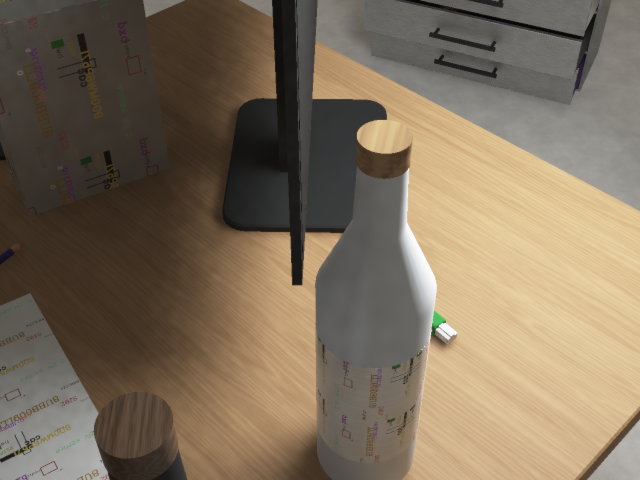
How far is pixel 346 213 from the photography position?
2.775ft

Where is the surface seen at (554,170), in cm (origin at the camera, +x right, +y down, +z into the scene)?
(25.0, -7.4, 90.9)

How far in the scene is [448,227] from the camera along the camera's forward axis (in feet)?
2.774

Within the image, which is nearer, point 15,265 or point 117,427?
point 117,427

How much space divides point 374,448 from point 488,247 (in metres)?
0.296

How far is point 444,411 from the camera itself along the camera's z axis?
0.688 metres

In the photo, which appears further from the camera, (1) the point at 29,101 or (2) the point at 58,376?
(1) the point at 29,101

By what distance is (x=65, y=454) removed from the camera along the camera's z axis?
2.165ft

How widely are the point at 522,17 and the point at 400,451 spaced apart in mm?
1480

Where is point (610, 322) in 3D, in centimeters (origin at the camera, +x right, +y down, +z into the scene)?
(25.8, 7.3, 75.5)

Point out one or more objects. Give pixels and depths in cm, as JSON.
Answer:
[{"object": "bottle", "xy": [373, 321], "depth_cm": 50.6}]

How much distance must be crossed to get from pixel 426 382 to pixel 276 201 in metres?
0.255

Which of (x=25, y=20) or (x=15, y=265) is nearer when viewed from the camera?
(x=25, y=20)

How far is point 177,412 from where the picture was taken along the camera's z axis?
68.8cm

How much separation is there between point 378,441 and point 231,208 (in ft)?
1.111

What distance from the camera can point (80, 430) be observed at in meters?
0.676

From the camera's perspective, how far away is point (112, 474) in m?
0.327

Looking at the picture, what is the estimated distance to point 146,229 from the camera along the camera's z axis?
2.771ft
